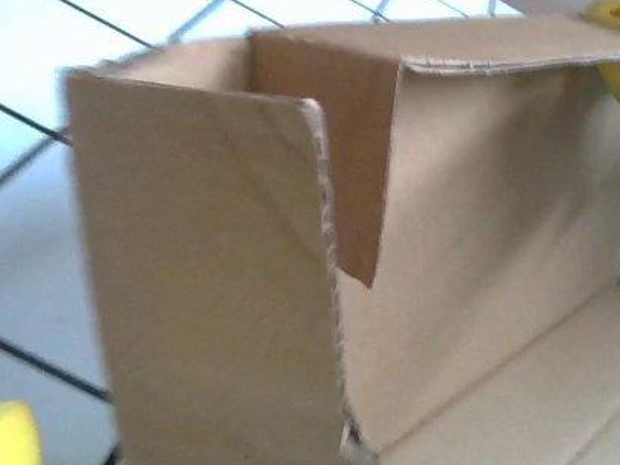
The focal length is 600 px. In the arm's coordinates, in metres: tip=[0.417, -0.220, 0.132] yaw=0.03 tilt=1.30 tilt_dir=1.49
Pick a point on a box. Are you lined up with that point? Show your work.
Box: pixel (385, 356)
Spot straight below the gripper: (333, 433)
Error right in the picture ~ 0.056 m
Error up in the picture ~ 0.080 m
Picture right, in the arm's axes = (cos(yaw), sin(yaw)) = (cos(0.03), sin(0.03)) = (1.000, 0.030)
Picture up, in the arm's axes = (-sin(yaw), cos(yaw)) = (-0.030, 1.000)
Move = error right * picture right + error up * picture up = 0.056 * (1.000, 0.030) + 0.080 * (-0.030, 1.000) = (0.054, 0.082) m
Goal = tip + move = (0.417, -0.220) + (0.054, 0.082) = (0.471, -0.138) m
Length of the move = sqrt(0.054**2 + 0.082**2) = 0.098 m
Lined up (within 0.02 m)? 0.098 >= 0.02, so no
